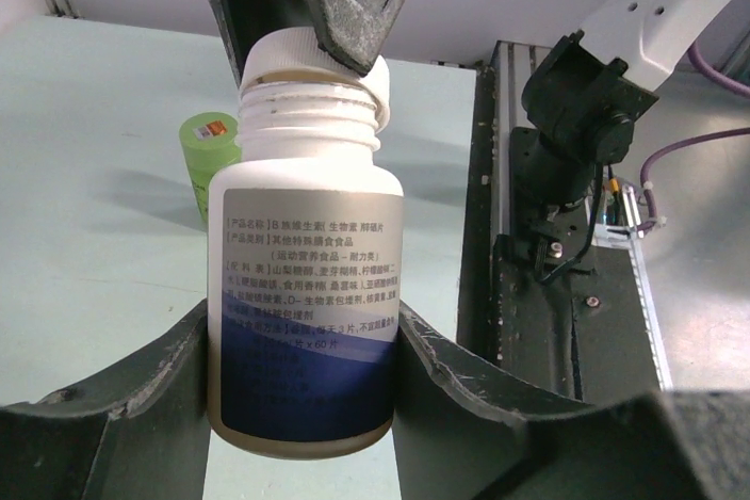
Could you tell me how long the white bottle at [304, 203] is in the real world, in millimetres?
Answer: ~98 millimetres
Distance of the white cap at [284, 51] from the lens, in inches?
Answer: ~4.1 inches
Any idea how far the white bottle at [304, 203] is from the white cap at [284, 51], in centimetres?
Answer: ~3.6 centimetres
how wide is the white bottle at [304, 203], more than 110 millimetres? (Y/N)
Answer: N
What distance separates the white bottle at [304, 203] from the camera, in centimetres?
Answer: ~9.8 centimetres
